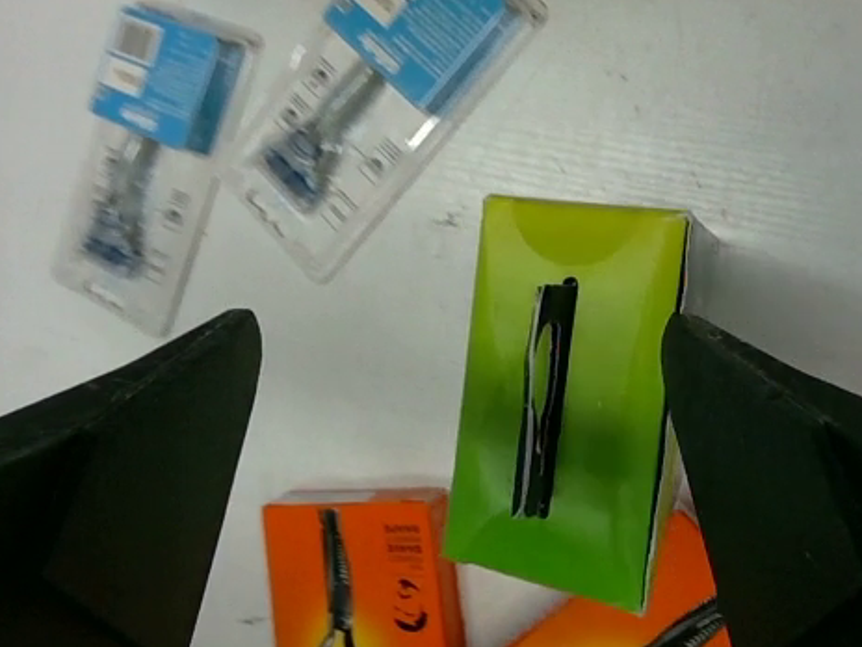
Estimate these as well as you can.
1. Is the box at 565,450 left or right of the gripper, and by how much? (Unit: metres)
right by 0.029
2. In this picture, the orange pack at 363,584 is left of the gripper or right?
left
3. What advance is still needed to bring the fingertips level with the orange pack at 363,584? (Unit: metres)
0.018
